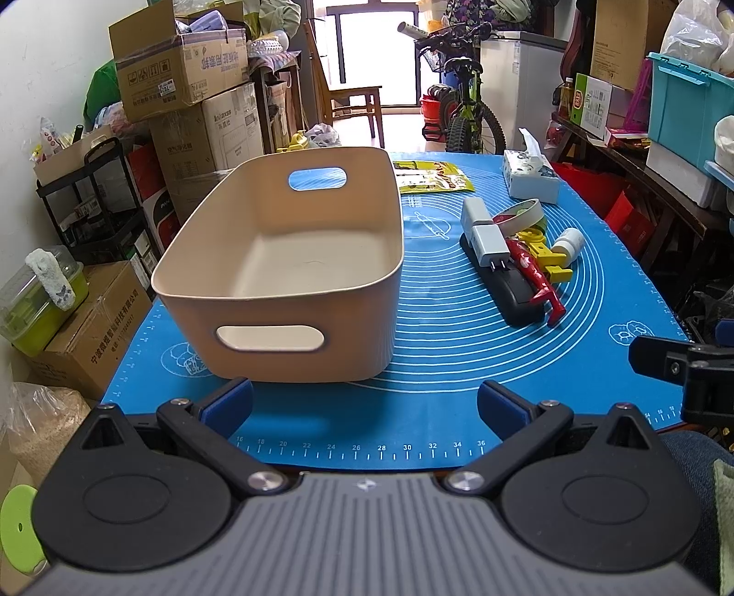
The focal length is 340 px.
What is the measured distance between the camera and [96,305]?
2.473ft

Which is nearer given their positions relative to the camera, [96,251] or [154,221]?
[96,251]

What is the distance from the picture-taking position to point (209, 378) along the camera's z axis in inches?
11.98

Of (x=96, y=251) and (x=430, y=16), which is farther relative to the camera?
(x=430, y=16)

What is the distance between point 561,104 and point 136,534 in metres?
1.649

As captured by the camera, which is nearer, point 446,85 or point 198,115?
point 198,115

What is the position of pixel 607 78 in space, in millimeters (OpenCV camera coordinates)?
(864, -799, 813)

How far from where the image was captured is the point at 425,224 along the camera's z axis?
0.495 metres

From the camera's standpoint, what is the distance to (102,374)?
749mm

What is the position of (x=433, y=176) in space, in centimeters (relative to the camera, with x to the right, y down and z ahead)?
(12.2, -23.2, 61.3)

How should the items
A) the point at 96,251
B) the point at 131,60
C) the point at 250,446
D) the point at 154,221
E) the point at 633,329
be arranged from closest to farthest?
1. the point at 250,446
2. the point at 633,329
3. the point at 131,60
4. the point at 96,251
5. the point at 154,221

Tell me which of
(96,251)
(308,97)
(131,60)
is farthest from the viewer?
(308,97)

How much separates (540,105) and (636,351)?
166.1 cm

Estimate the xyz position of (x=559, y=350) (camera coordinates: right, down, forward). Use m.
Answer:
(0.194, 0.052, 0.306)

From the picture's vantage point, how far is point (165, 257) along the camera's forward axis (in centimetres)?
25.2

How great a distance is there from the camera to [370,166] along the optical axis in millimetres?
435

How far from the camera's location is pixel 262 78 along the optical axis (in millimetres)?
1180

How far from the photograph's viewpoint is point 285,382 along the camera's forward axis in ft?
0.942

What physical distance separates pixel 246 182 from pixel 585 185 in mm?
1161

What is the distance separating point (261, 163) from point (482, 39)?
150.4cm

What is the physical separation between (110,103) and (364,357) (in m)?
1.445

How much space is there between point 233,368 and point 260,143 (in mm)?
1287

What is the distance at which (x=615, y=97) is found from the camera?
2.523ft
